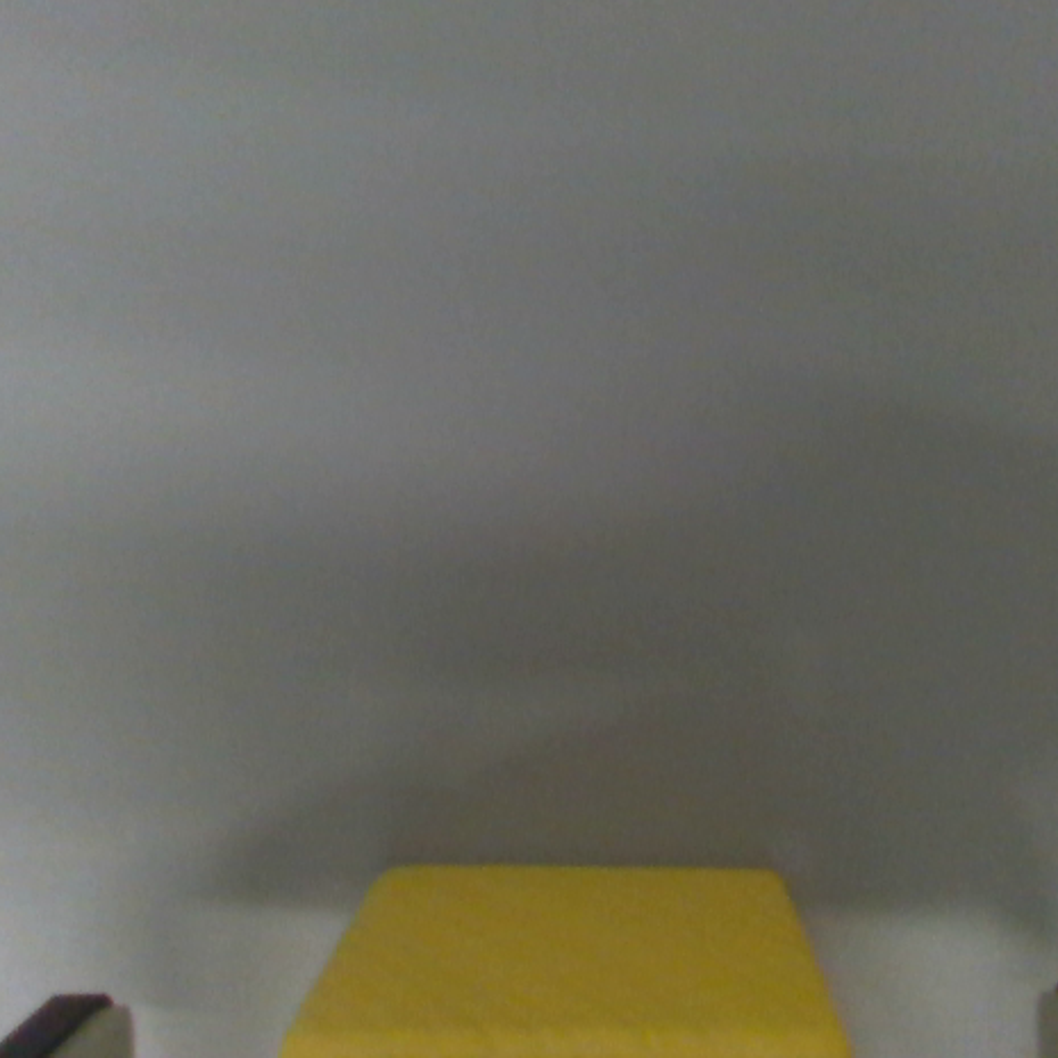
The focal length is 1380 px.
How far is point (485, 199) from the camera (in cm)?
14.2
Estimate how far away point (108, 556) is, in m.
0.145
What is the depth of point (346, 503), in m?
0.144
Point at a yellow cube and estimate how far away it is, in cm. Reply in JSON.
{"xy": [572, 963], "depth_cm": 11.8}
